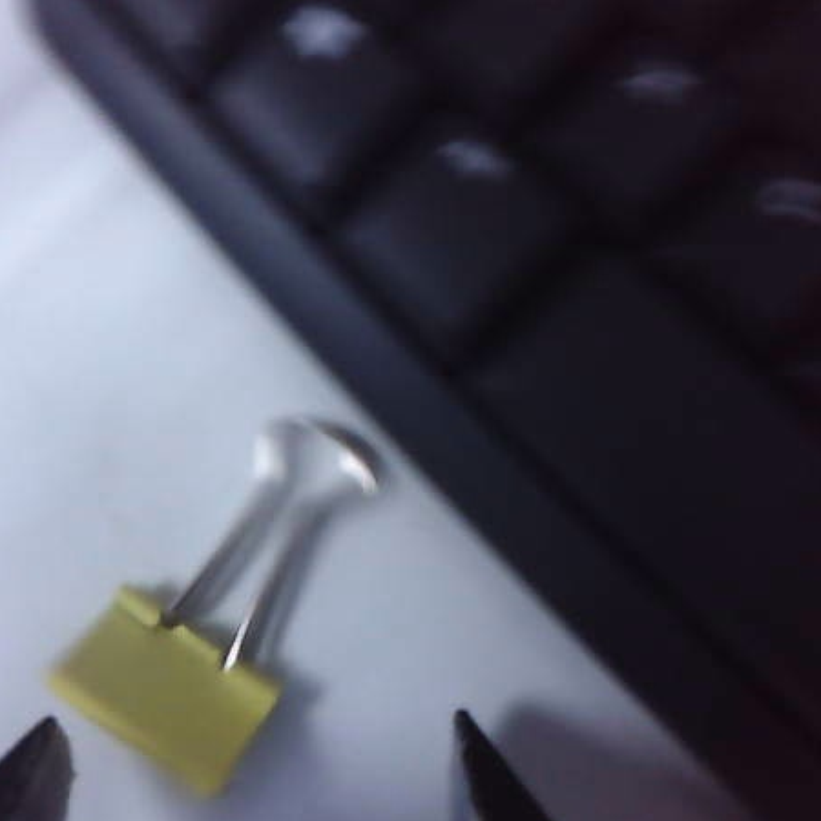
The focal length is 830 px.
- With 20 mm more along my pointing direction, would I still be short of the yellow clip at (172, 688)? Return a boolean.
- False
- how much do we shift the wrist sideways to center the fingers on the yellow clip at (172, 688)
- Left by 1.3 cm
